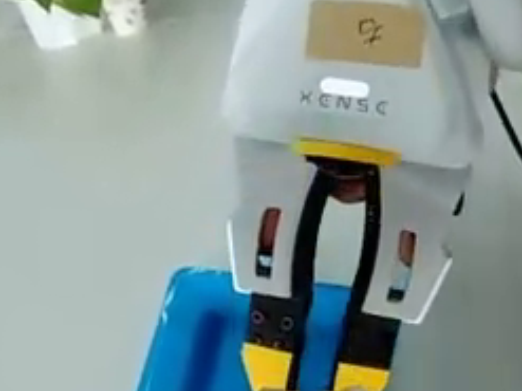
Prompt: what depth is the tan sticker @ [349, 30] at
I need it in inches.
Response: 4 inches

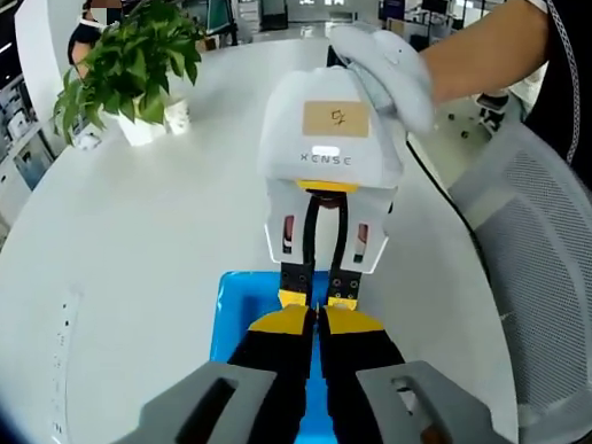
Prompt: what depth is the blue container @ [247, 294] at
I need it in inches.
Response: 9 inches

